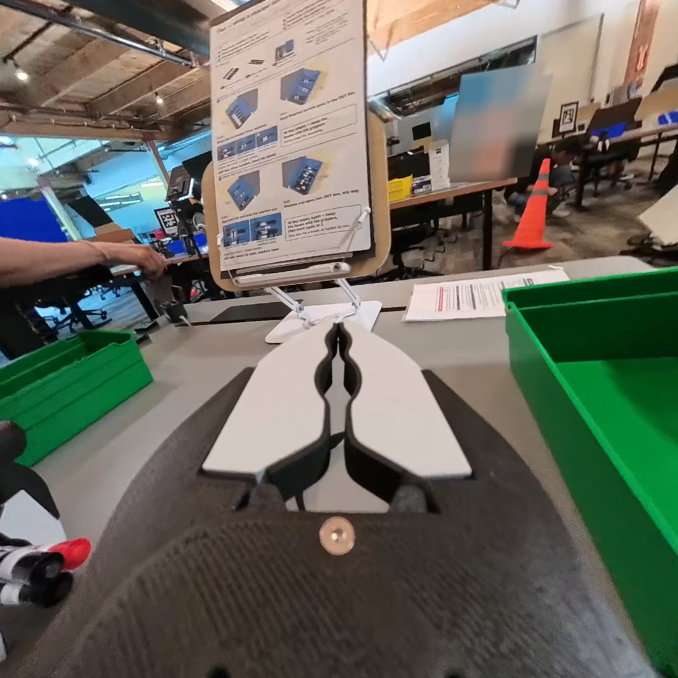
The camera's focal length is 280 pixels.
**Question:** Find the depth of the grey worktop at 205,352.
A. 1.2m B. 2.2m C. 0.6m
**Answer:** C

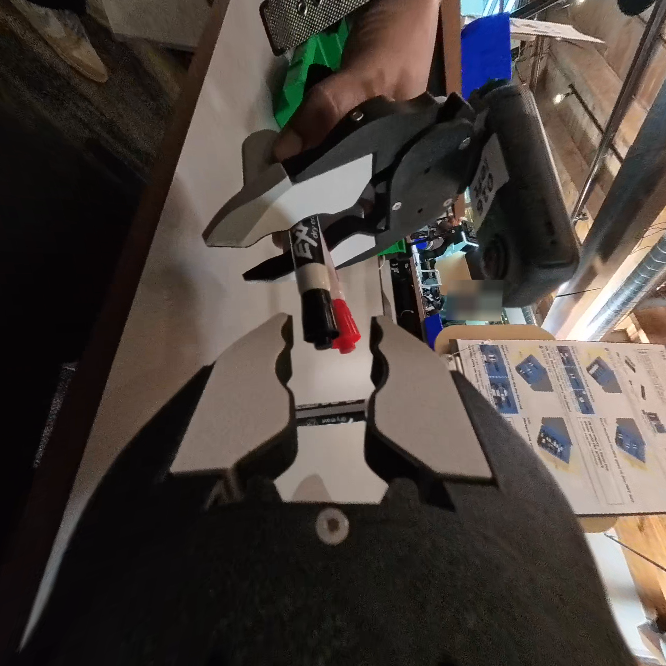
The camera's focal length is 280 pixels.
**Question:** Find the depth of the white table at 182,239.
A. 0.1m B. 0.2m C. 0.8m D. 0.4m
**Answer:** B

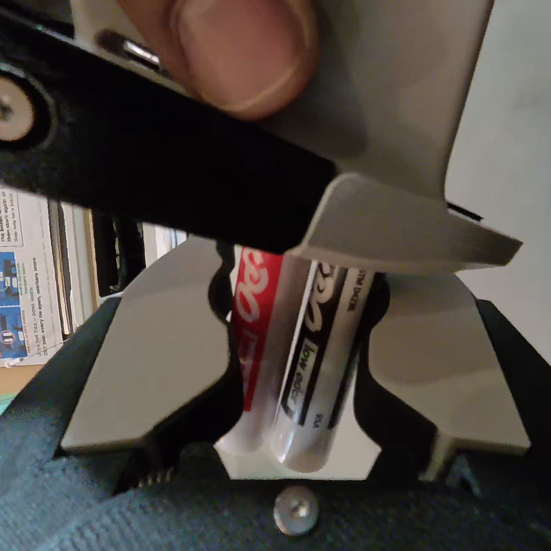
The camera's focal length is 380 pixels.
**Question:** Find the depth of the surface at 267,355. No need to be exact.
**Answer:** 0.1m

